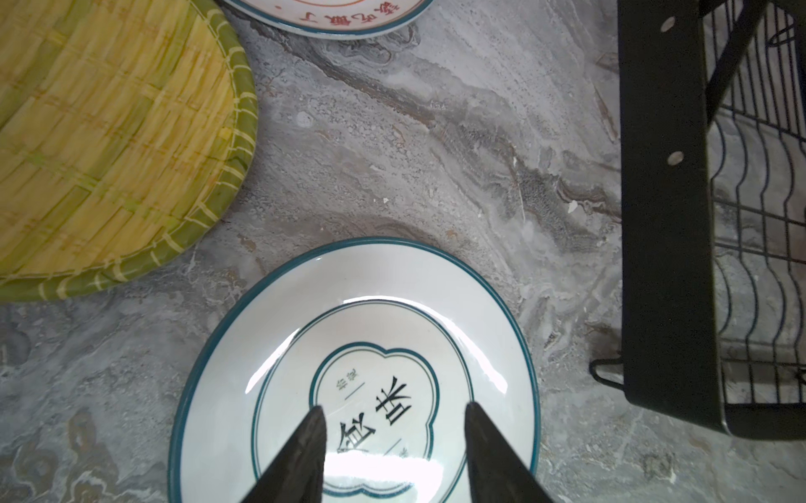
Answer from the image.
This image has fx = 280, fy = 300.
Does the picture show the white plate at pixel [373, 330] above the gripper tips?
yes
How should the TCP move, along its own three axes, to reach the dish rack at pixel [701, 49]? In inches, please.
7.8 right, then 4.7 up, then 6.1 forward
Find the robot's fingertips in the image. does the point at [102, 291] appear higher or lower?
higher
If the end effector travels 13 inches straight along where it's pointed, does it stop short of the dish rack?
no
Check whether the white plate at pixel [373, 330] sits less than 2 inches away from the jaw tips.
no
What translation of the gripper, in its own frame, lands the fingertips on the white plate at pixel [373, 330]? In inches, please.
0.5 left, then 1.2 down, then 3.2 forward
